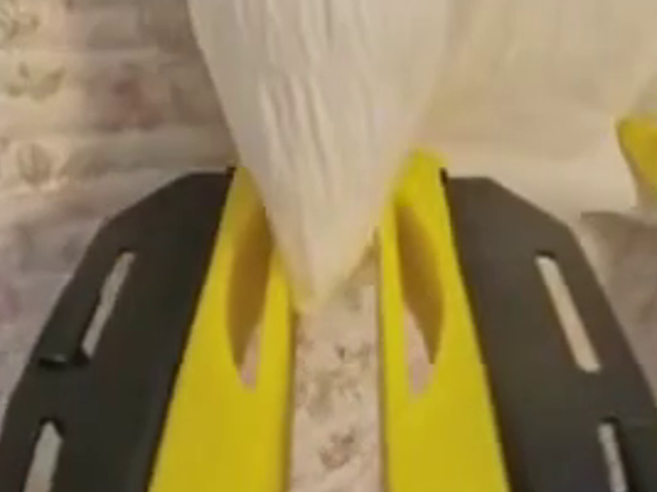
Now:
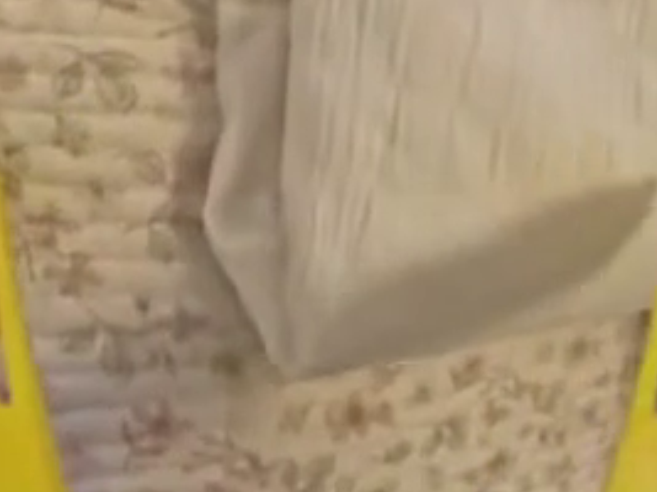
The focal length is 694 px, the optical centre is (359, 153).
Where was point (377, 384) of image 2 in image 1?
hidden
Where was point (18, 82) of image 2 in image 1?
out of view
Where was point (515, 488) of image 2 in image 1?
out of view
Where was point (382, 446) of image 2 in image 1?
out of view
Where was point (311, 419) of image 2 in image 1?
out of view
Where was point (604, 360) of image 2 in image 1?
hidden
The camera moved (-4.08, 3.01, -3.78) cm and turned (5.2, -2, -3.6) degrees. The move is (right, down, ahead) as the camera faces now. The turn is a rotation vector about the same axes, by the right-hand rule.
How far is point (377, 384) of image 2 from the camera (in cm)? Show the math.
In image 1: hidden, so can't triangulate
Estimated depth ~ 19.4 cm
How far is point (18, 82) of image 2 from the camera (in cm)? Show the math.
In image 1: out of view, so can't triangulate
Estimated depth ~ 13.6 cm
